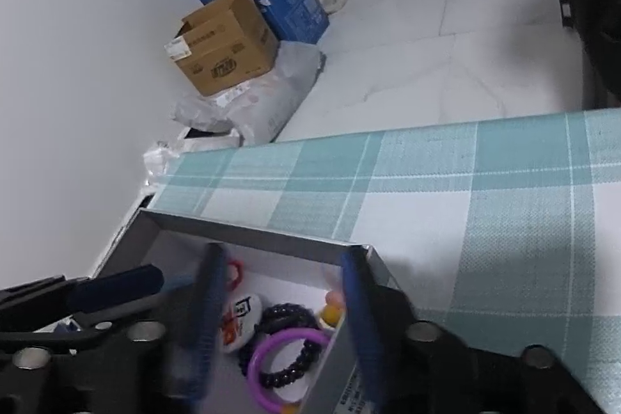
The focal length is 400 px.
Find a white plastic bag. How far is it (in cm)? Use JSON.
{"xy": [261, 105], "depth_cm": 108.3}
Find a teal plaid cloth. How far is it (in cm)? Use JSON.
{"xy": [560, 232], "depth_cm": 16.3}
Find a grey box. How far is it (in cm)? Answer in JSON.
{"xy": [286, 267], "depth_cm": 21.4}
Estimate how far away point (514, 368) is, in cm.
6.4
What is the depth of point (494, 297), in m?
0.163
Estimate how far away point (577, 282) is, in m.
0.141
